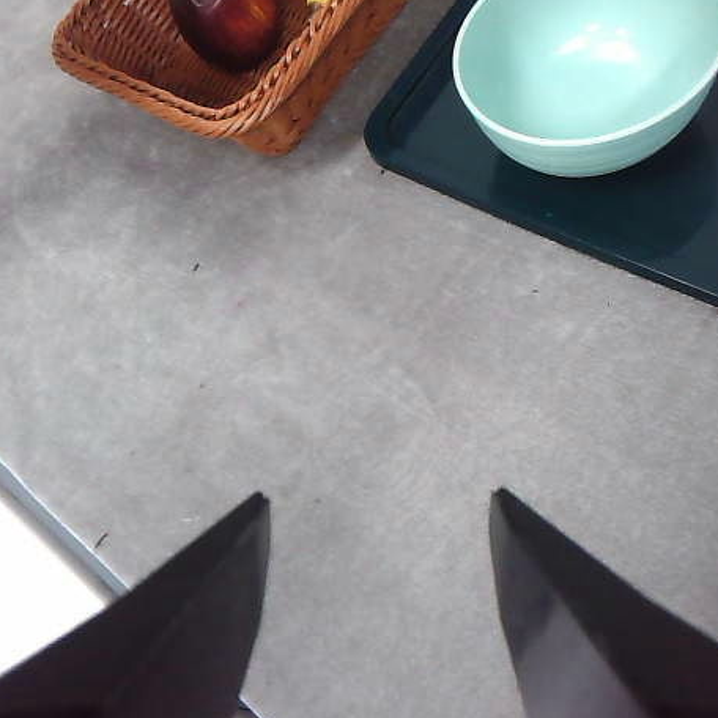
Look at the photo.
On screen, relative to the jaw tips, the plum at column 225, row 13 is higher.
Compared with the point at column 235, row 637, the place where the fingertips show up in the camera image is higher.
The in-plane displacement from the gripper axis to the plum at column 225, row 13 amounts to 8.9 centimetres left and 10.2 centimetres up.
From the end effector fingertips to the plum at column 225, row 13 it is 38.5 centimetres.
